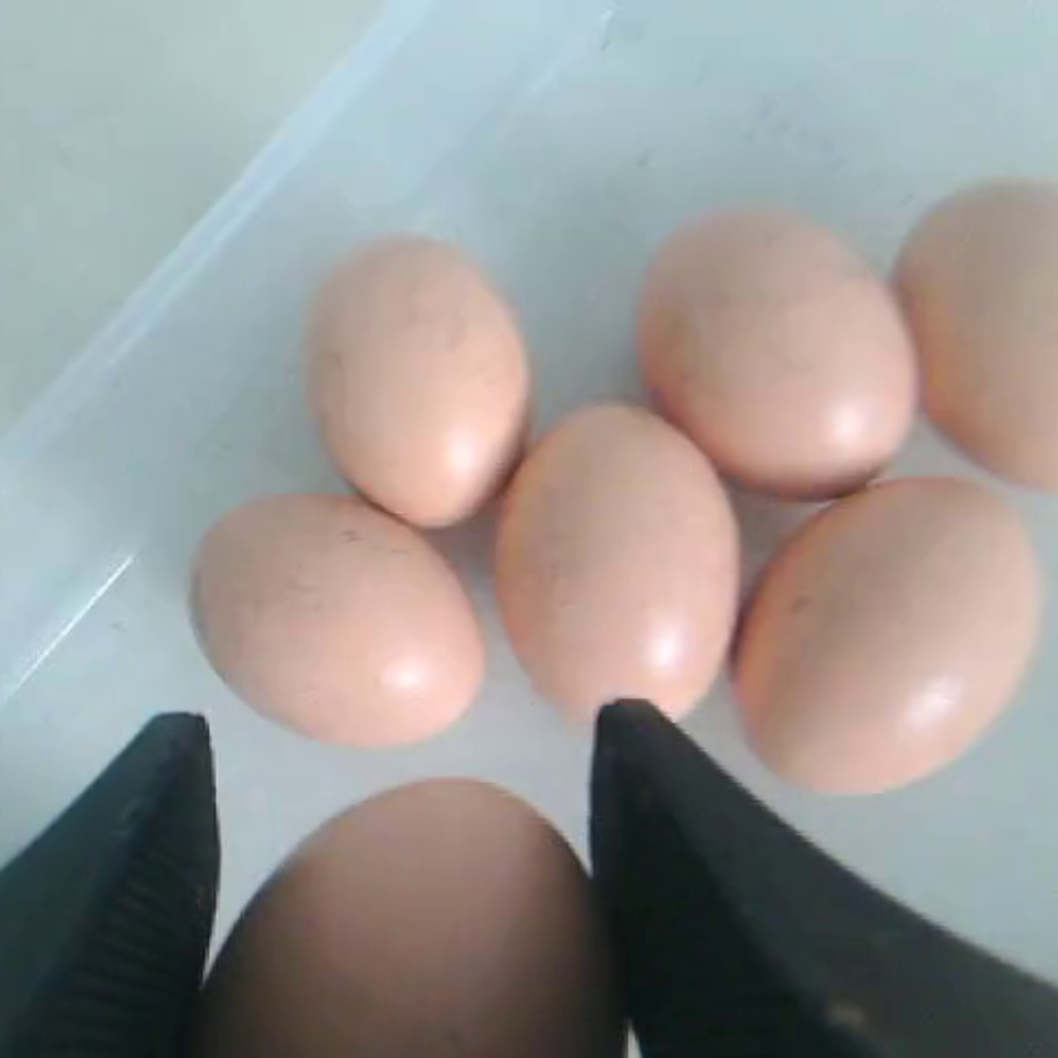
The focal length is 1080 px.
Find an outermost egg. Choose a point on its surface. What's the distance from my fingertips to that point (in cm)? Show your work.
Where the fingertips would meet: pixel (400, 791), depth ~ 12.0 cm
Outermost egg: pixel (1008, 331), depth ~ 18.1 cm
Ahead = object depth - fingertip depth = 18.1 - 12.0 = 6.1 cm
Right of the fingertips ~ 10.1 cm
Down from the fingertips ~ -5.9 cm
Total distance = sqrt(ahead**2 + right**2 + down**2) = sqrt(6.1**2 + 10.1**2 + (-5.9)**2) = 13.2 cm
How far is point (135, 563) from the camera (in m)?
0.235
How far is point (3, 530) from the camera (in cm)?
24.0
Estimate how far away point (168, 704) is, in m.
0.228
